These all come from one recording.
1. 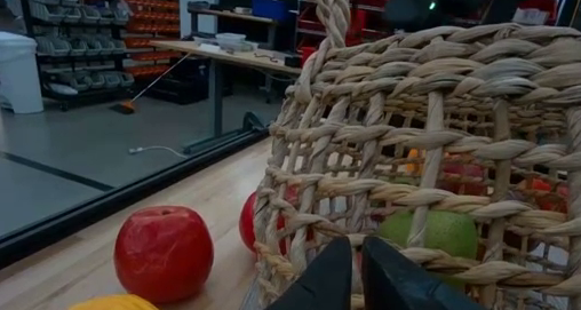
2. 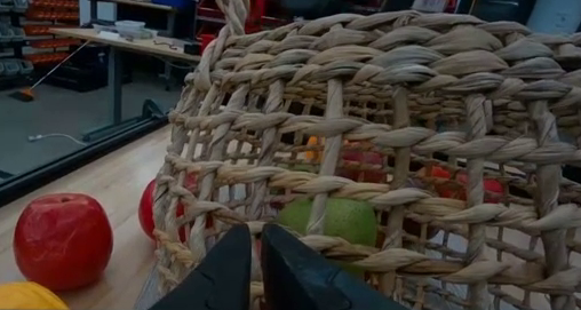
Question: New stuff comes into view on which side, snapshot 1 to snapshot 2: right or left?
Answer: Right.

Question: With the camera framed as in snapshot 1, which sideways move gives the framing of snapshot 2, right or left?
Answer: Right.

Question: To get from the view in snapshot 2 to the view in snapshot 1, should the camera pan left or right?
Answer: Left.

